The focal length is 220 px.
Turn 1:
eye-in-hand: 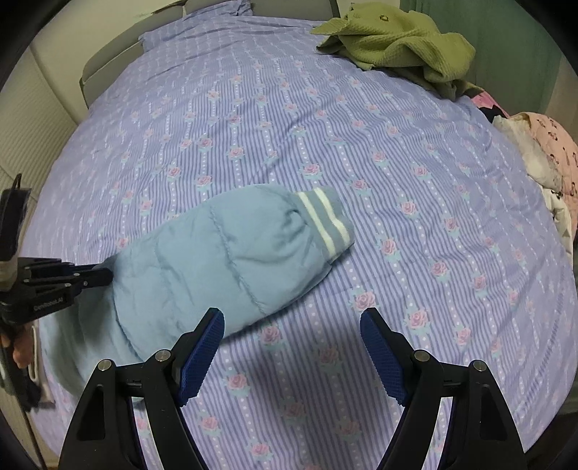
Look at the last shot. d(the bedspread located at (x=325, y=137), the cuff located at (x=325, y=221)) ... 16.7 cm
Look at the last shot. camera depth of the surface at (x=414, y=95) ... 32.9 cm
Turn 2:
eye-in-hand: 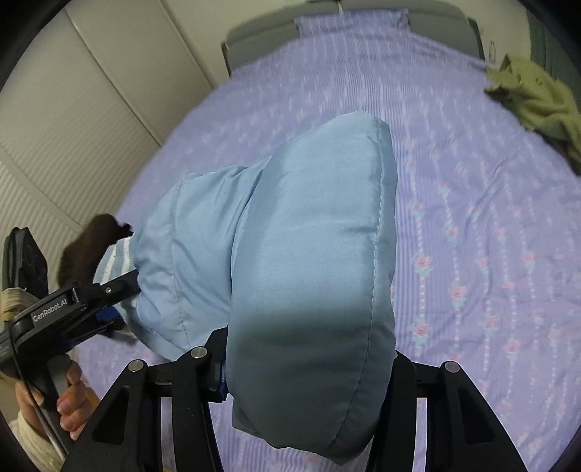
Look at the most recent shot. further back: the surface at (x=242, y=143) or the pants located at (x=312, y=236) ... the surface at (x=242, y=143)
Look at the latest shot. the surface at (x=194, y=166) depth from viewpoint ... 53.7 cm
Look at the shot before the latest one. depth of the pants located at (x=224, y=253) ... 18.5 cm
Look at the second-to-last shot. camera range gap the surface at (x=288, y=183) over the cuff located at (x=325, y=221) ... 7.0 cm
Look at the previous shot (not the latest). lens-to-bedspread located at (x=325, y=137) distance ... 29.2 cm
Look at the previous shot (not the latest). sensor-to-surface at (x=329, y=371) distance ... 18.6 cm
